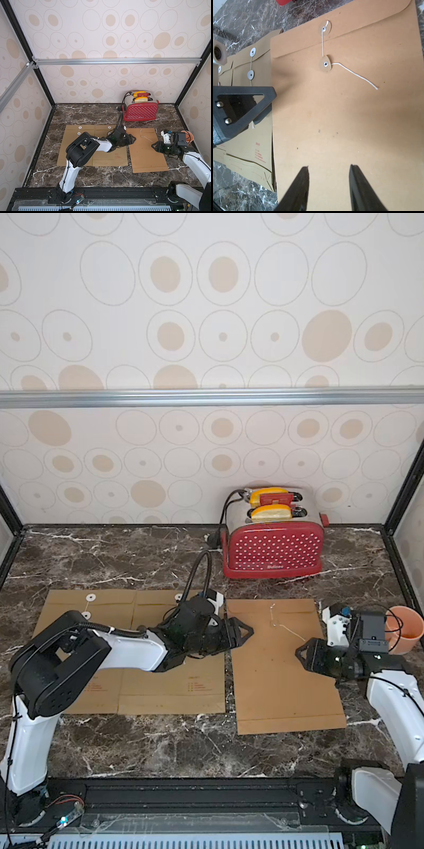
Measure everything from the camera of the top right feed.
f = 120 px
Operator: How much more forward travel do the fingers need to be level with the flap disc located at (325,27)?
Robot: ~6.6 inches.
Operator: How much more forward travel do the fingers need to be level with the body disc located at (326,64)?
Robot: ~5.4 inches.
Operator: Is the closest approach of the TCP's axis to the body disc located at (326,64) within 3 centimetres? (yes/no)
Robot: No.
